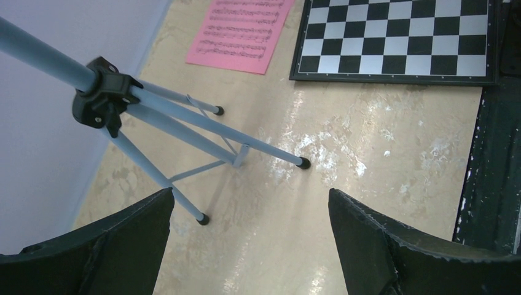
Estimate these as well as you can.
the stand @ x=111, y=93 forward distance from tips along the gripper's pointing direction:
9.5 cm.
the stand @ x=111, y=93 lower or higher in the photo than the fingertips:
Higher.
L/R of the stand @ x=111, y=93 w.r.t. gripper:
Left.
